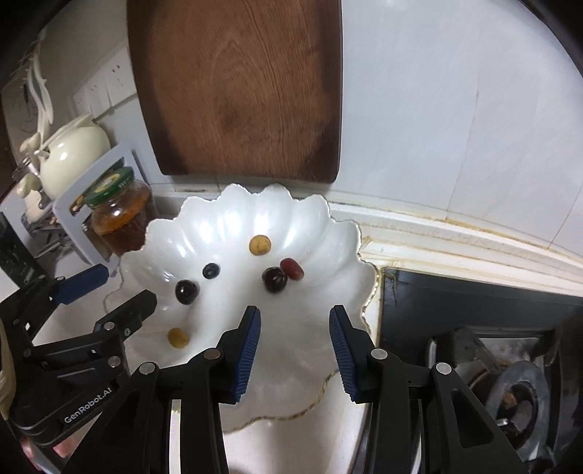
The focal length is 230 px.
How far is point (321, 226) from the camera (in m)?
0.263
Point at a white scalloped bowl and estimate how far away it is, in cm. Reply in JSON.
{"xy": [294, 362], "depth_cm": 18.9}
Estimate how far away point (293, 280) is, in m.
0.256
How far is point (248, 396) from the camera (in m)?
0.154
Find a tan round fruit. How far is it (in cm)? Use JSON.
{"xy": [259, 245], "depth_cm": 27.7}
